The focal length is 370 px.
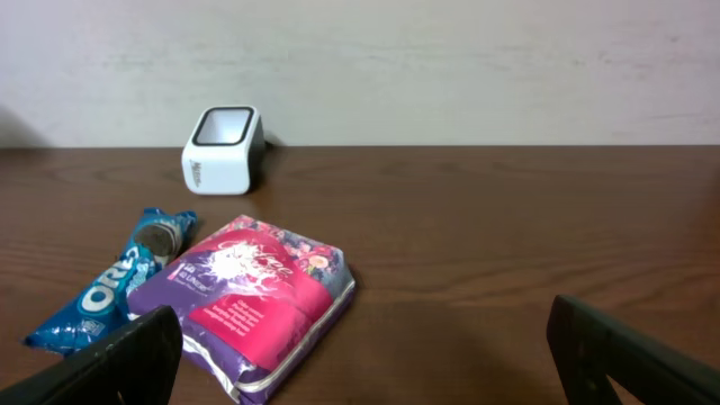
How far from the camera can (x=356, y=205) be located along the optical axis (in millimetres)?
452

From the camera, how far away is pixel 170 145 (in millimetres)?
633

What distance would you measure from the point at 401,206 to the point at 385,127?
191mm

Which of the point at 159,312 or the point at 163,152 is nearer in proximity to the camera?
the point at 159,312

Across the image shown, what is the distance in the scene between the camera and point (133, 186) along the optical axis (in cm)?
51.5

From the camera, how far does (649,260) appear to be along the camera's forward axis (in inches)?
13.75

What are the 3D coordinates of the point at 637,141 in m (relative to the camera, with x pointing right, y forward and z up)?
(0.449, 0.578, 0.096)

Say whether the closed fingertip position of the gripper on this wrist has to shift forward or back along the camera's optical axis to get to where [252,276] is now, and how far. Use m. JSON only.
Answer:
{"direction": "forward", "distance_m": 0.169}

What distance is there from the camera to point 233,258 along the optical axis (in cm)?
28.1

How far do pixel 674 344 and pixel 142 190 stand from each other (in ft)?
1.950

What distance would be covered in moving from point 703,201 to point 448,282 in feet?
1.175

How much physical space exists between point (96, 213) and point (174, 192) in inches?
3.69

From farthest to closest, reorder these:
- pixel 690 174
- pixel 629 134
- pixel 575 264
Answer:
pixel 629 134 > pixel 690 174 > pixel 575 264

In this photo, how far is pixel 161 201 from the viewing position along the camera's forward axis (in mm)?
476

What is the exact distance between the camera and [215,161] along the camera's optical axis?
0.456 m

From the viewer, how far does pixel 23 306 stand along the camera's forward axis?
1.071 feet

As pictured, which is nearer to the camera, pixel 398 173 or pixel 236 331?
pixel 236 331

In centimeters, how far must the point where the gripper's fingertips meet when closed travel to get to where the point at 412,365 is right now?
19.3

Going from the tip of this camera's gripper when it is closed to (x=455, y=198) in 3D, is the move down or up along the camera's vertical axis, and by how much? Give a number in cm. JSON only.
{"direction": "up", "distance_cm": 3.8}

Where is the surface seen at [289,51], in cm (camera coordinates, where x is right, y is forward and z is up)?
(-9.9, 53.8, 22.1)

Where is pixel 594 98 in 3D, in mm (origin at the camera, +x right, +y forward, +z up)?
(360, 547, 155)

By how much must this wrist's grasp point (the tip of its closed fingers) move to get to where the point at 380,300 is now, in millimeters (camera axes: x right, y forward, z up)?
(21, 223, -52)

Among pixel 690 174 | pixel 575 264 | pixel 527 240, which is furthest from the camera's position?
pixel 690 174

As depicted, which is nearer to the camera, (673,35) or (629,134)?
(673,35)

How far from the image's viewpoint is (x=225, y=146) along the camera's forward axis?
460 mm

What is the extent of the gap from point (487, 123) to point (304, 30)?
12.30 inches

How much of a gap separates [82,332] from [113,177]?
0.348 metres
